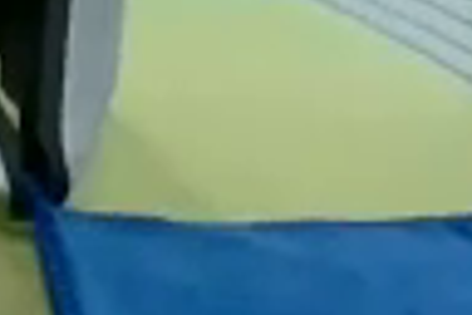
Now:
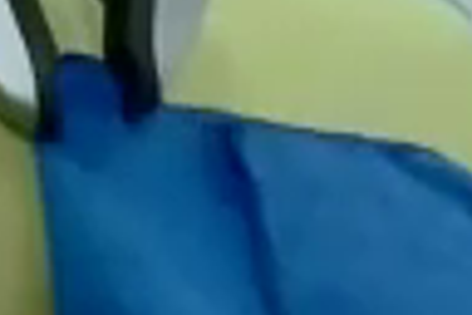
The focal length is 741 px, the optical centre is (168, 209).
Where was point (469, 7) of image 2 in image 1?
out of view
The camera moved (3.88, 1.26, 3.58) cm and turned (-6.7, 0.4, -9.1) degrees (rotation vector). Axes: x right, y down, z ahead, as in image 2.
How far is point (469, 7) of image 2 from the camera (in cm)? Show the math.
In image 1: out of view, so can't triangulate
Depth by eye ≈ 59.6 cm
